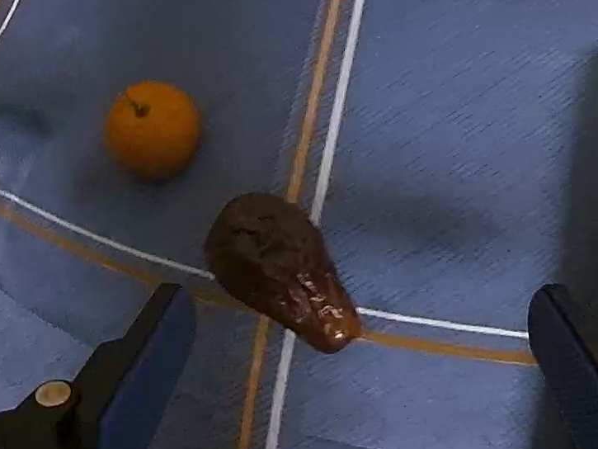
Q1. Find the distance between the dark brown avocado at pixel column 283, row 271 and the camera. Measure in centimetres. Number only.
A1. 14.1

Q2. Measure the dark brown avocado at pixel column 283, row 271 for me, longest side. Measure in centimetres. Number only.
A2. 5.0

